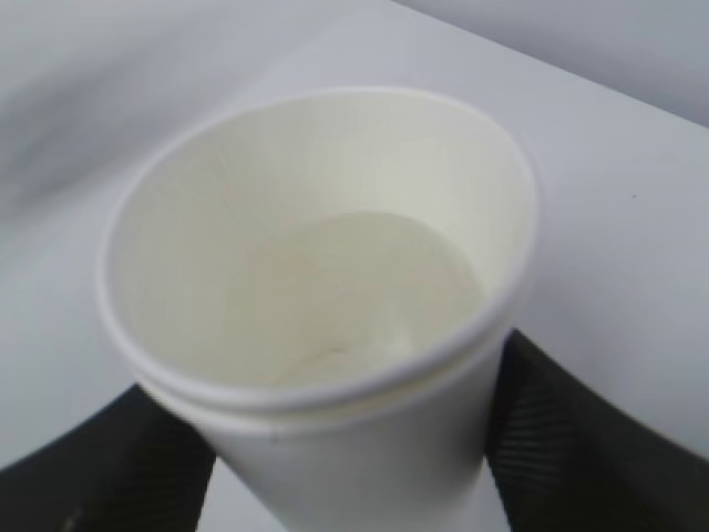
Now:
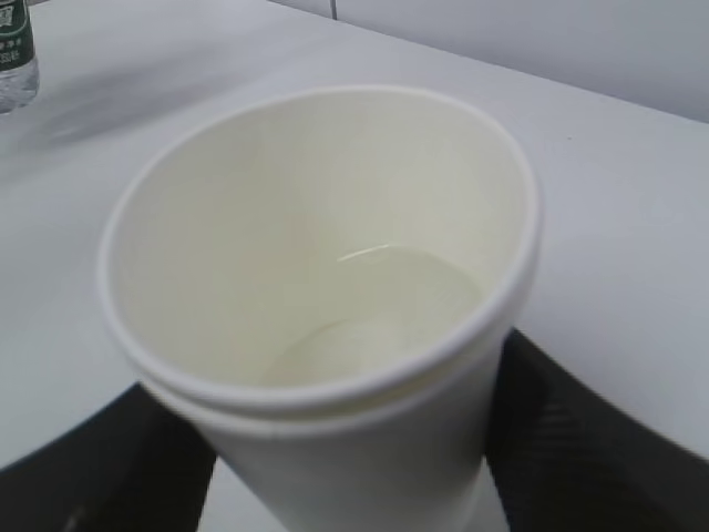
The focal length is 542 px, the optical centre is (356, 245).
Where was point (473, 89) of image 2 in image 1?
[504, 95]
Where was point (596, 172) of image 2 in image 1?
[671, 252]
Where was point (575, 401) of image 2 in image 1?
on the gripper
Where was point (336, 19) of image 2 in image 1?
out of view
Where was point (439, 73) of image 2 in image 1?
[459, 66]
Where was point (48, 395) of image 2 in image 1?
out of view
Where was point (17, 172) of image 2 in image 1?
out of view
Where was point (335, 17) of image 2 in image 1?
out of view
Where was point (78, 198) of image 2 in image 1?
[63, 309]
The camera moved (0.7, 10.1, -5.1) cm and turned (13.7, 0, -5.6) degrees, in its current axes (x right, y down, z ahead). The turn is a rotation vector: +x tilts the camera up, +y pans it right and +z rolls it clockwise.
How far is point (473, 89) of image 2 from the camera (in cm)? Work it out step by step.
Match in image 1: (504, 95)
Lens distortion: small
Corrected for the turn = (504, 95) rotated by (-13.7, 0, 5.6) degrees = (506, 243)
Disparity in y = 243 - 89 = 154 px
Pixels from centre = 243 - 245 = -2 px
Depth = (focal length * move down - pixels from centre * move ahead) / disparity = (542 * 10.1 - (-2) * (-5.1)) / 154 = (5474.2 - 10.2) / 154 = 5464 / 154 = 35.5 cm
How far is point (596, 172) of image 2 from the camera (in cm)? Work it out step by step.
Match in image 1: (671, 252)
Lens distortion: small
Corrected for the turn = (671, 252) rotated by (-13.7, 0, 5.6) degrees = (675, 417)
Disparity in y = 417 - 172 = 245 px
Pixels from centre = 417 - 245 = 172 px
Depth = (focal length * move down - pixels from centre * move ahead) / disparity = (542 * 10.1 - 172 * (-5.1)) / 245 = (5474.2 - (-877.2)) / 245 = 6351.4 / 245 = 25.9 cm
